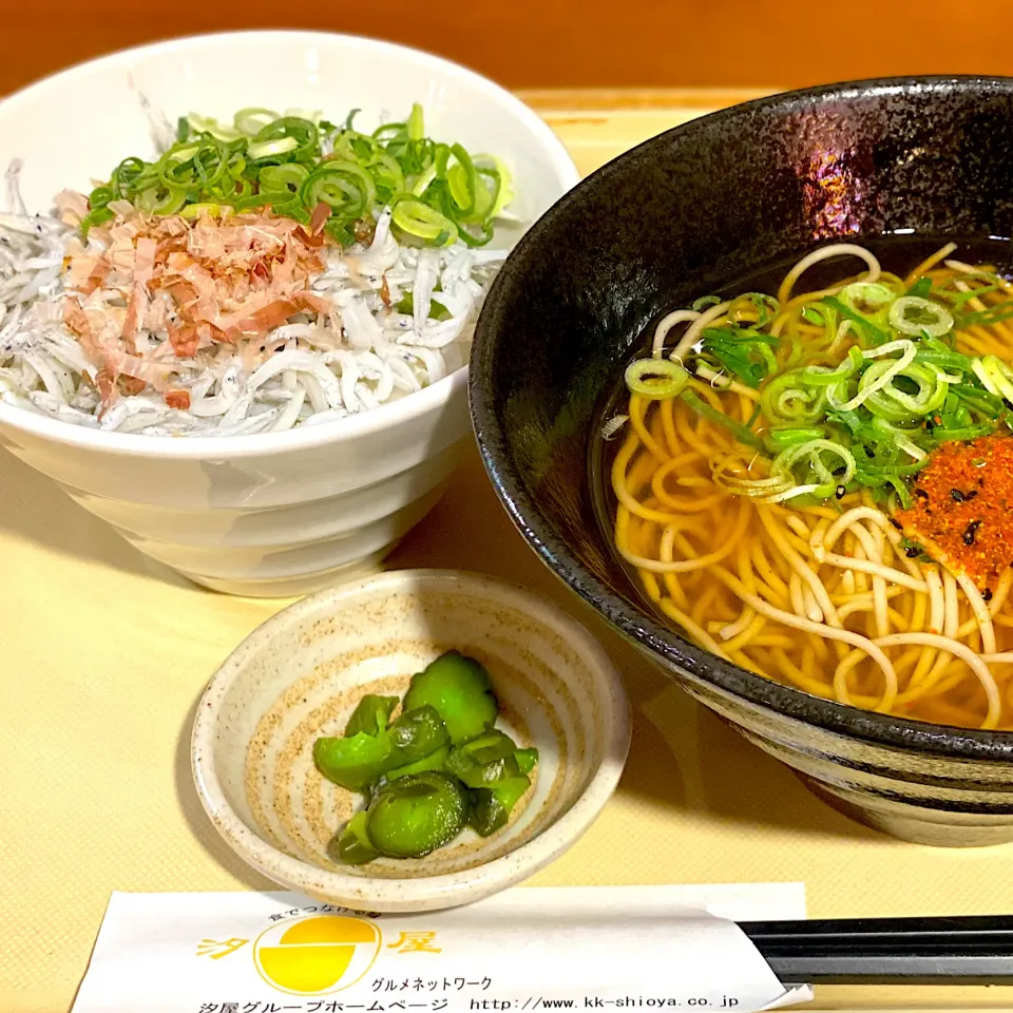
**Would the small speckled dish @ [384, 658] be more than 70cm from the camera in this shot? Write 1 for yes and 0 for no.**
0

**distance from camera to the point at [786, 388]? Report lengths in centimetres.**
Roughly 37.5cm.

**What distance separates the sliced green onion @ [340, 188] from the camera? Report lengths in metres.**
It's about 0.417m away.

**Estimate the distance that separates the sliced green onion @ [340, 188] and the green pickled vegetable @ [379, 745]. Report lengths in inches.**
About 5.5in, straight-line.

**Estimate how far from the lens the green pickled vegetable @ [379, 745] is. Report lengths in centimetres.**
The green pickled vegetable @ [379, 745] sits about 36.2cm away.

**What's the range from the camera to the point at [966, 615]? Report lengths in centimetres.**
Looks like 34.7cm.

